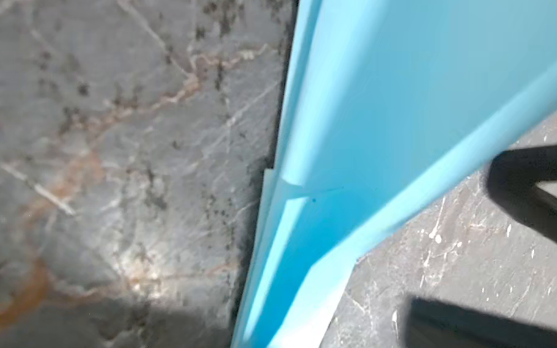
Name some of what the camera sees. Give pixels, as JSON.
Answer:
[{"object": "paper plane", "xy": [448, 7]}]

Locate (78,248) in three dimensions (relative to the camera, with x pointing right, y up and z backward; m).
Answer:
(-0.031, -0.011, -0.063)

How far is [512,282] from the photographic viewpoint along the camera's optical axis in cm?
23.3

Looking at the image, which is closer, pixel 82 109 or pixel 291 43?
pixel 82 109

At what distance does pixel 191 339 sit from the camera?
82 millimetres

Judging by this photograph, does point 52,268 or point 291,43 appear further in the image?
point 291,43

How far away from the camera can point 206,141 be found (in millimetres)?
74

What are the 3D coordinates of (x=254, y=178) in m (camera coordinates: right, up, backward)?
(-0.005, -0.001, -0.084)

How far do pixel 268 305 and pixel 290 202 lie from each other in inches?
0.87

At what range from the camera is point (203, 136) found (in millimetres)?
74

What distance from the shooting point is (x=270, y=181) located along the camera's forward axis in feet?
0.28

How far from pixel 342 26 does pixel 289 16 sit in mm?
13

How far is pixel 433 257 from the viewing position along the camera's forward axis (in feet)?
0.50

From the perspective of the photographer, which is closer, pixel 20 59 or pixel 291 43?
pixel 20 59

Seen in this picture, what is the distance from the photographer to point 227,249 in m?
0.08

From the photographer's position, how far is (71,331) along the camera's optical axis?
0.07 m

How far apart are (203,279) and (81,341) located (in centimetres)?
2.3

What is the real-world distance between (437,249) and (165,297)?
4.40 inches
